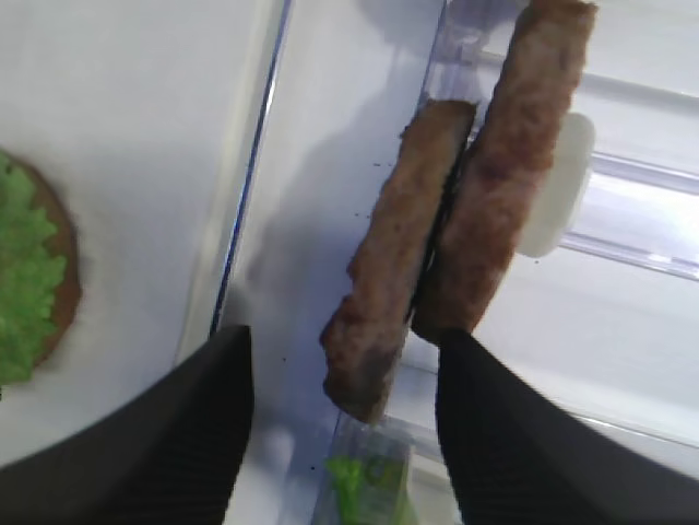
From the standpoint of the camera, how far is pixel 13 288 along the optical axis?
0.663 feet

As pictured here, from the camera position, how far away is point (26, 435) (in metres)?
0.23

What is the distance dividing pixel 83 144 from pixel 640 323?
22.1 cm

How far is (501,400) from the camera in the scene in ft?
0.28

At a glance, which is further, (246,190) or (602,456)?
(246,190)

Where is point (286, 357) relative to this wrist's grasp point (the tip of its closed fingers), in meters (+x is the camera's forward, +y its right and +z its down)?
(0.089, -0.026, 0.019)

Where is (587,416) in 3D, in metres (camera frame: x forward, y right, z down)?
(0.195, 0.085, 0.062)

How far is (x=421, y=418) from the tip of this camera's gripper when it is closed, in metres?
0.10

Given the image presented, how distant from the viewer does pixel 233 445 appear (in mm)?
106

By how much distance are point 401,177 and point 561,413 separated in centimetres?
5.5

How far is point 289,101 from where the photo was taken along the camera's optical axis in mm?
203

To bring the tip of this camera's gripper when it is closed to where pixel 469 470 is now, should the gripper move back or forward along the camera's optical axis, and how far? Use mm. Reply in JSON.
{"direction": "back", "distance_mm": 25}

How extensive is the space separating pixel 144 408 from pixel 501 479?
5.5cm

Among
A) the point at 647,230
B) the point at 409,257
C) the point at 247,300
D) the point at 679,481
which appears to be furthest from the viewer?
the point at 247,300

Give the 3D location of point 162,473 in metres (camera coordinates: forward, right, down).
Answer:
(0.068, -0.024, 0.029)

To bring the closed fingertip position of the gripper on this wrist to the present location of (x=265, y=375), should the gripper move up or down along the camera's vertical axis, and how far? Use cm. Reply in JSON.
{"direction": "down", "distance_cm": 2.7}

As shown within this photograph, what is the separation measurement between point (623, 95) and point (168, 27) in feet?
0.55

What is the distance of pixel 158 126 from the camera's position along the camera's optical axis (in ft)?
0.69

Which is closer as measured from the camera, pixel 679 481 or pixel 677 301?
pixel 679 481

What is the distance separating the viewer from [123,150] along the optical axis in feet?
0.70

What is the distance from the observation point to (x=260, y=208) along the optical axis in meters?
0.21

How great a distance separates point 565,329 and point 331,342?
0.12m

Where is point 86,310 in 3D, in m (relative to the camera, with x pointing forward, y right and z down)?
(0.221, -0.109, 0.026)

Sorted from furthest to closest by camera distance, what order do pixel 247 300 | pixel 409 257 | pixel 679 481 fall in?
1. pixel 247 300
2. pixel 409 257
3. pixel 679 481

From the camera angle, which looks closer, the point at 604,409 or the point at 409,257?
the point at 409,257

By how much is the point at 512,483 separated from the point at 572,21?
87 mm

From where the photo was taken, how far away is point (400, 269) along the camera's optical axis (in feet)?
0.36
